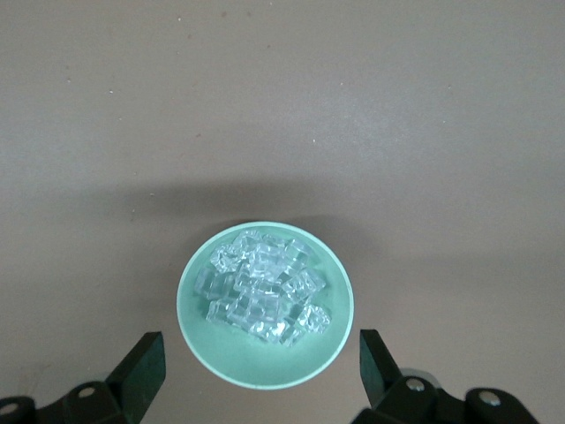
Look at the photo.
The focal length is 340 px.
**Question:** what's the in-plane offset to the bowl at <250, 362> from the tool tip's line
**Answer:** Move 0.7 inches to the left and 3.1 inches down.

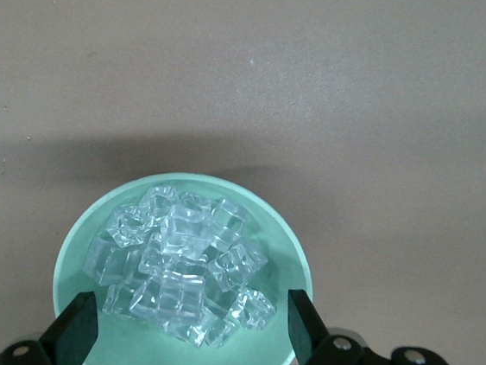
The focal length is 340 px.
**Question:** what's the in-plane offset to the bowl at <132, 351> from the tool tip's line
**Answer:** Move 1.5 inches to the left and 2.0 inches down.

